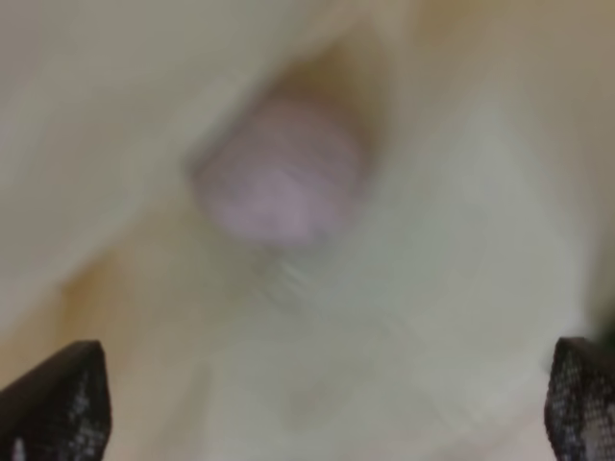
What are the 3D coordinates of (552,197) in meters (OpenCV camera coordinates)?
(0.092, -0.014, 0.217)

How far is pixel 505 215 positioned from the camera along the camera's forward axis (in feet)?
0.73

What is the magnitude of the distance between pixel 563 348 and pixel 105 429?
3.62 inches

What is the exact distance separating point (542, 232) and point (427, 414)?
0.286 feet

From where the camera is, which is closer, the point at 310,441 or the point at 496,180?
the point at 496,180

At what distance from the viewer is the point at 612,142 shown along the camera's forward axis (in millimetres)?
206

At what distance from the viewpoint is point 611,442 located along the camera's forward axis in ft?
0.32

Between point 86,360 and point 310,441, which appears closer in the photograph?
point 86,360

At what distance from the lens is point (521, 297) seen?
0.752 feet

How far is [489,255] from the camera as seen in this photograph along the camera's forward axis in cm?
22.9

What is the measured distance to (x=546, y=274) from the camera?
225 mm

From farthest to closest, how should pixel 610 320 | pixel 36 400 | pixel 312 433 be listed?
pixel 312 433
pixel 610 320
pixel 36 400

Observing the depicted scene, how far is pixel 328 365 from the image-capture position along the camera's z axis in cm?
25.4

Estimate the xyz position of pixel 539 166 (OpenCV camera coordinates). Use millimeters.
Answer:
(86, -25, 214)

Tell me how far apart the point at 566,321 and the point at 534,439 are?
4.8 cm

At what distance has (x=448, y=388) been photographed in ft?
0.78

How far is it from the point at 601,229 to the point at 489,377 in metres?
0.07
